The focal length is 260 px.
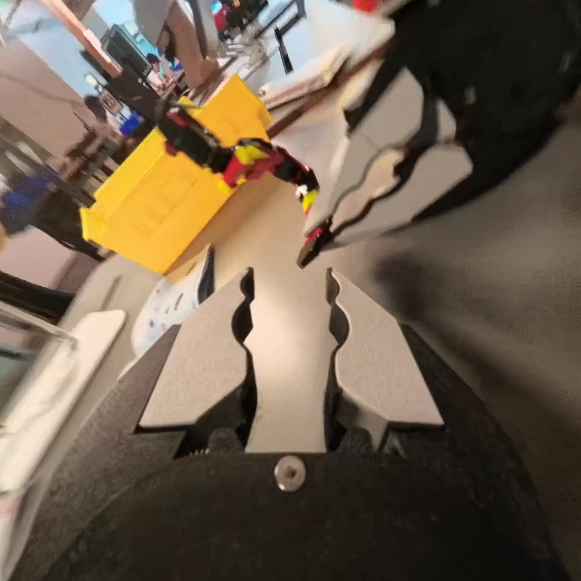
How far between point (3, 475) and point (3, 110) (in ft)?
23.251

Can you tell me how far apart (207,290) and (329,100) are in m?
0.350

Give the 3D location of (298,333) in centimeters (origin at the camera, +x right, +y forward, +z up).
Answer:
(0.6, 19.2, -3.3)

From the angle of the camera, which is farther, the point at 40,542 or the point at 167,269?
the point at 167,269

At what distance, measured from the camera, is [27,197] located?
1.784m

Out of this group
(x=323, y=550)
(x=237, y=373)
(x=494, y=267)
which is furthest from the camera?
(x=494, y=267)

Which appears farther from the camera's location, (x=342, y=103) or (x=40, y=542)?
(x=342, y=103)

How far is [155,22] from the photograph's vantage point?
4.070 feet

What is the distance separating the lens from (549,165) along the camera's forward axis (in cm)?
15.7

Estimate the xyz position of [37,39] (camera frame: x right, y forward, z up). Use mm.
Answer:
(-4272, 4560, 4226)

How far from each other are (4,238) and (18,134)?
7.045 m

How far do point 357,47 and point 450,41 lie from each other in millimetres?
412

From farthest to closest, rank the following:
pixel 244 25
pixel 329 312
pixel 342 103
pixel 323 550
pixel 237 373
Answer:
pixel 244 25 → pixel 342 103 → pixel 329 312 → pixel 237 373 → pixel 323 550

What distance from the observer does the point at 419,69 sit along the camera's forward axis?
0.134 metres

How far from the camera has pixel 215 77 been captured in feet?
4.317

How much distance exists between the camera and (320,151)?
33.2cm

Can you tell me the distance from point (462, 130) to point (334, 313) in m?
0.131

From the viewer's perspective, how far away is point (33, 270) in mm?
3772

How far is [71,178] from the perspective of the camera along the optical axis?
195.9 centimetres

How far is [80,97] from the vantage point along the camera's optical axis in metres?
5.060

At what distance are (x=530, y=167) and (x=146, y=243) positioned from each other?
0.399 m

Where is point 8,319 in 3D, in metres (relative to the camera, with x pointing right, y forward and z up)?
(-3.756, 3.487, -0.396)

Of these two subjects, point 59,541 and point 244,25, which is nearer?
point 59,541
